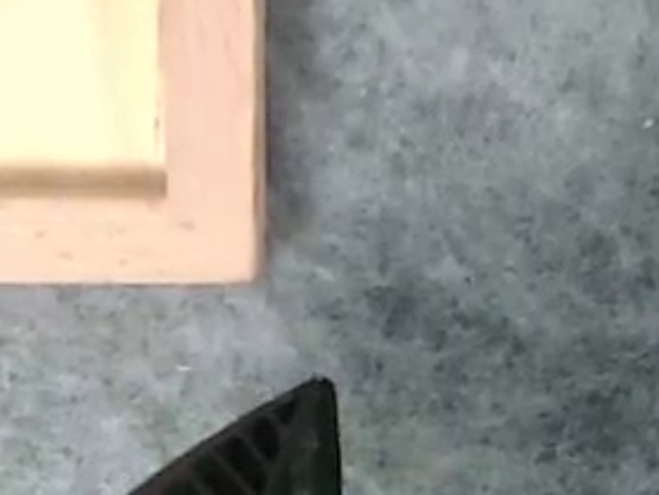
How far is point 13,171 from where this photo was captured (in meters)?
0.127

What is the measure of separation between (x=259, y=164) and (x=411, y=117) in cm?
1.9

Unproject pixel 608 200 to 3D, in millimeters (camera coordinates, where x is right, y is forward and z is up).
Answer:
(34, 129, 6)

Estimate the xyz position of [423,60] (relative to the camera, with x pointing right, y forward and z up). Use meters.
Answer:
(0.011, 0.126, 0.022)

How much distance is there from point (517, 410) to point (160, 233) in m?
0.050

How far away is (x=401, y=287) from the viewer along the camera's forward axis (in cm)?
13.2

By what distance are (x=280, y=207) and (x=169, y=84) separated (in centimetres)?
2.1

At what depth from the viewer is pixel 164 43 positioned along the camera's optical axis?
116 mm

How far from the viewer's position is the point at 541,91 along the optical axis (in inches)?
4.99

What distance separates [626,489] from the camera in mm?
136

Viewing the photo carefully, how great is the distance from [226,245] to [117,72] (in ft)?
0.078

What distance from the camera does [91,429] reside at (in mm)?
136

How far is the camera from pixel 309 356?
0.134 m

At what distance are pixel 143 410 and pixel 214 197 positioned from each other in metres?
0.032

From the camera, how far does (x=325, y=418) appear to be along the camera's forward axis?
119mm

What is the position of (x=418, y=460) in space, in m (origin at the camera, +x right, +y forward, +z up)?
(0.011, 0.136, -0.027)

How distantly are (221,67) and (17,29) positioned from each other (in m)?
0.025

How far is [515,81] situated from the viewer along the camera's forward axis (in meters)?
0.127
